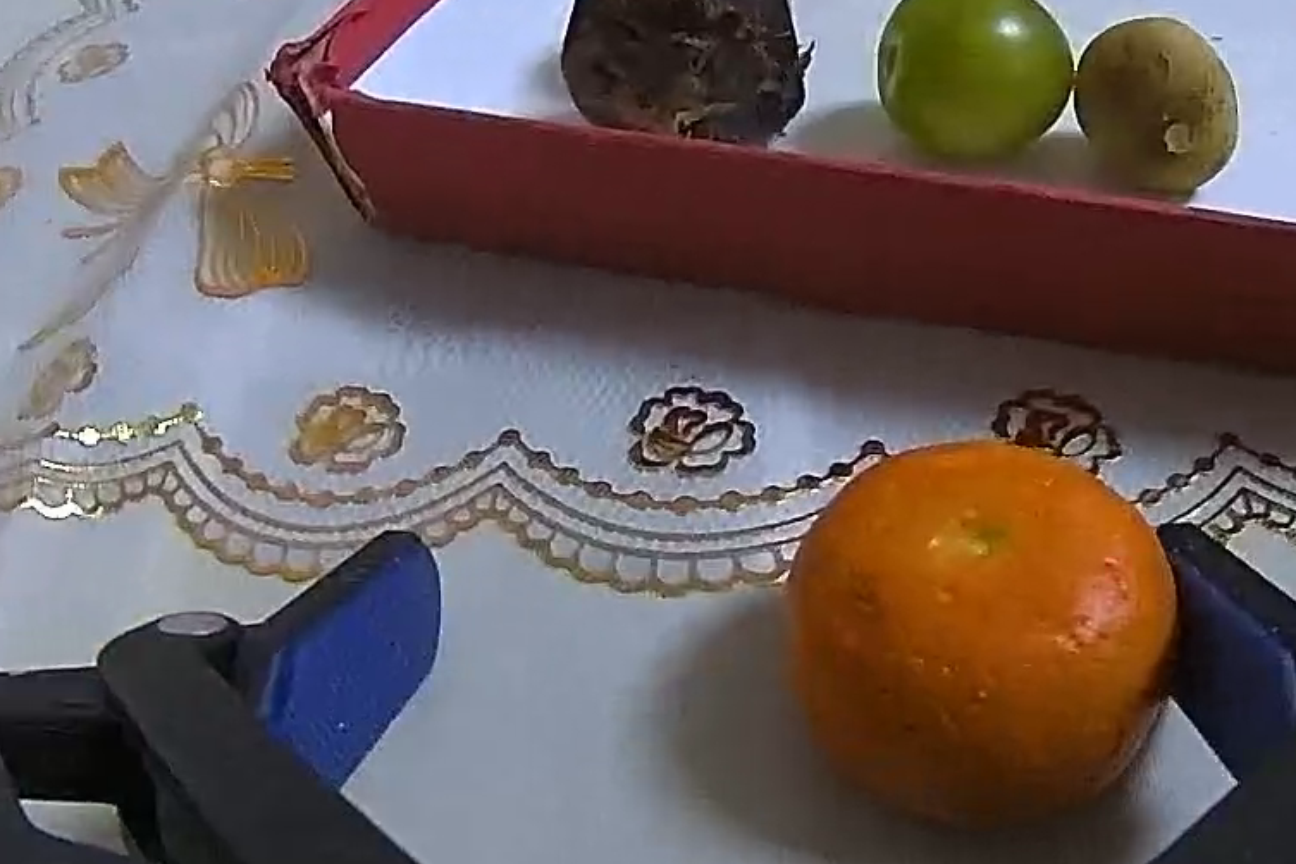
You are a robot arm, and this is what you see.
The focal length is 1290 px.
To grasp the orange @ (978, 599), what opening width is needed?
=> approx. 0.038 metres
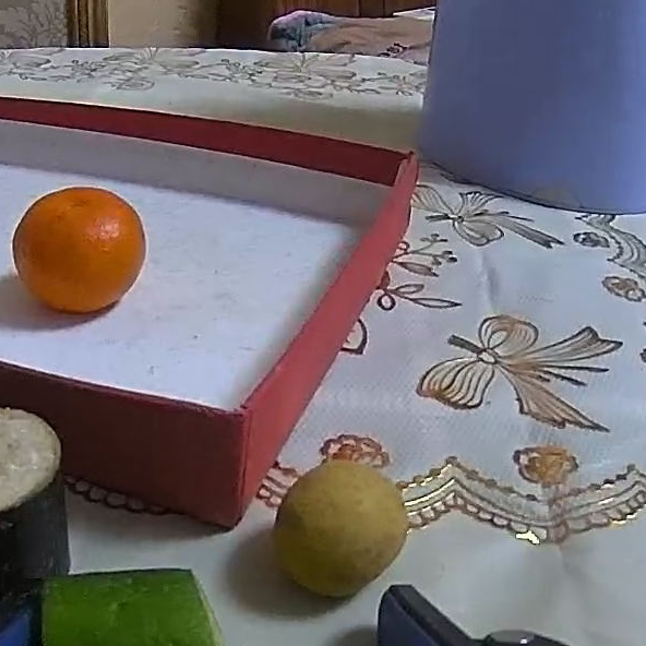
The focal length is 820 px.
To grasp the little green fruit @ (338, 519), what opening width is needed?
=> approx. 0.027 metres
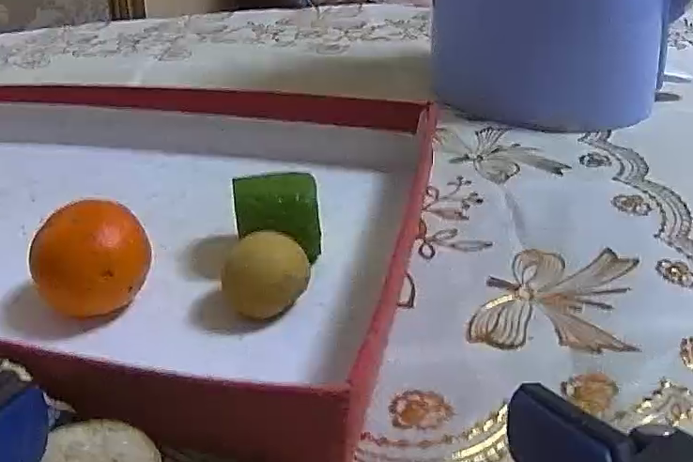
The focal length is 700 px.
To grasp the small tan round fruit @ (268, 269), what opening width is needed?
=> approx. 0.030 metres
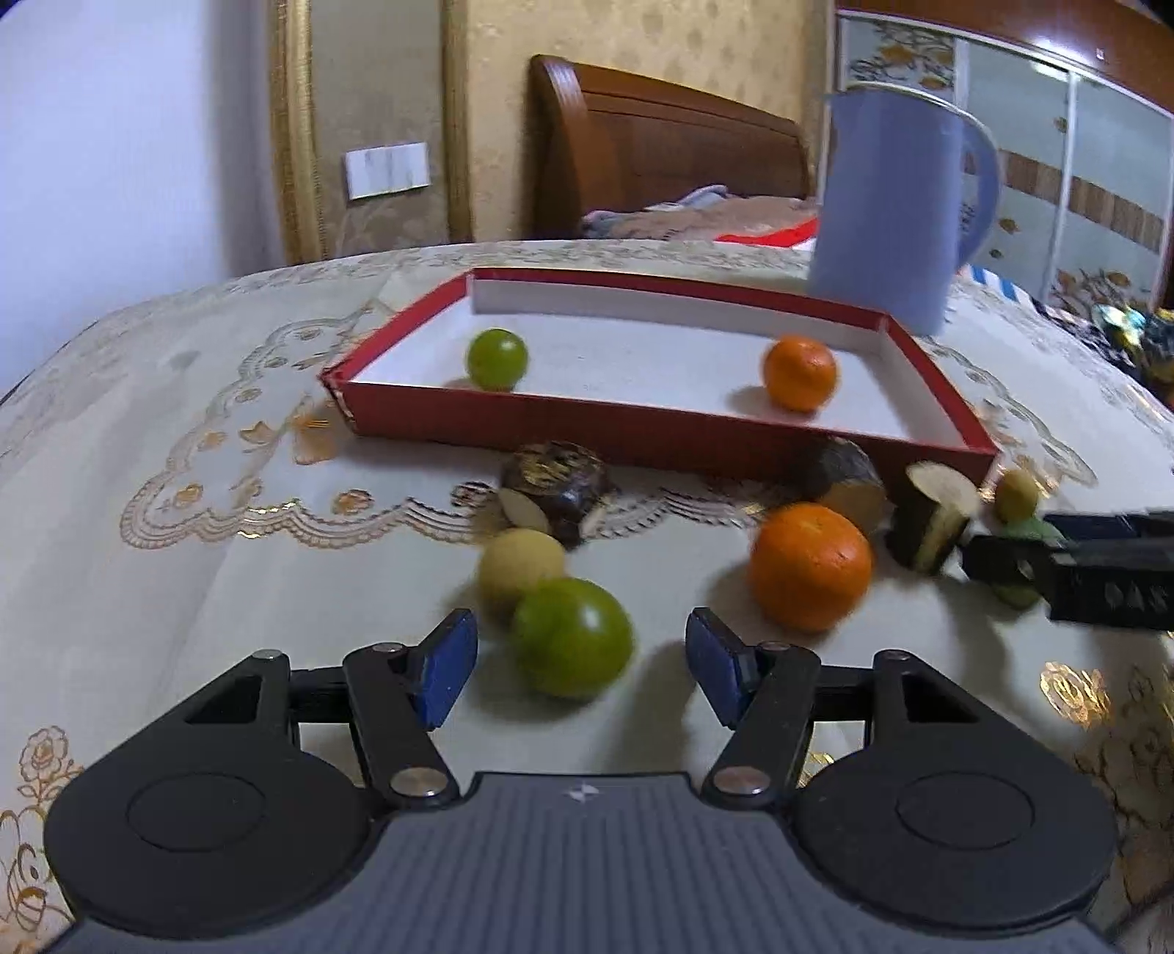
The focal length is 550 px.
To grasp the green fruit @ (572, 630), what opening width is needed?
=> approx. 0.032 metres
